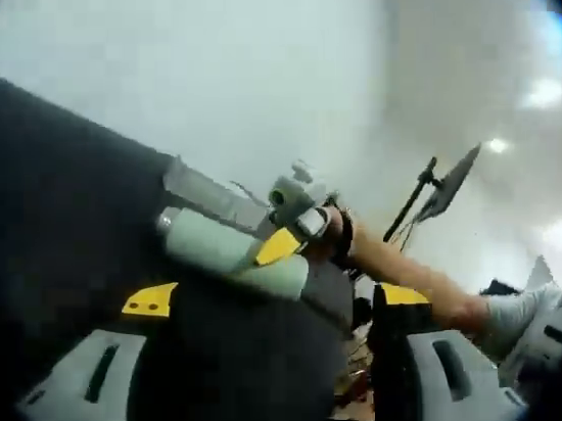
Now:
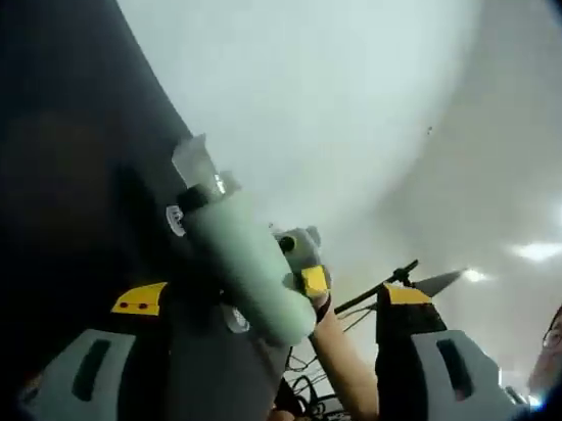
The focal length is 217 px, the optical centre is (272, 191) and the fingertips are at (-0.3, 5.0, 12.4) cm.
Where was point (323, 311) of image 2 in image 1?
[348, 236]
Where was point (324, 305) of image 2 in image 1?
[344, 231]
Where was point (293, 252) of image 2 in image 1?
[285, 204]
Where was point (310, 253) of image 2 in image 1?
[300, 199]
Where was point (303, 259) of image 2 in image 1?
[296, 206]
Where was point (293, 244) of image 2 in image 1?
[283, 197]
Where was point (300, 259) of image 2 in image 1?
[293, 207]
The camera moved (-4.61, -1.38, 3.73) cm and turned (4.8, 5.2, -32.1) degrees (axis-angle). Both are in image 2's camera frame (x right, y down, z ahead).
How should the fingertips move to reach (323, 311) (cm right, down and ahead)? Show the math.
In image 1: (348, 236)
Lens distortion: too large to triangulate
Depth by eye ≈ 27.7 cm
Right of the camera ≈ 7.5 cm
Down from the camera ≈ 17.6 cm
Offset = (right, down, depth) - fingertips = (7.5, 17.6, 27.7) - (-0.3, 5.0, 12.4) = (7.8, 12.6, 15.3) cm
Would closing now pinch that exact spot? no
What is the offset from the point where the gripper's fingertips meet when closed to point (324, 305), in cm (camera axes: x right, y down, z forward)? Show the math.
In image 1: (344, 231)
Lens distortion: too large to triangulate
Depth by eye ≈ 27.8 cm
Right of the camera ≈ 7.5 cm
Down from the camera ≈ 16.6 cm
Offset = (right, down, depth) - fingertips = (7.5, 16.6, 27.8) - (-0.3, 5.0, 12.4) = (7.8, 11.6, 15.4) cm
Would closing now pinch that exact spot? no
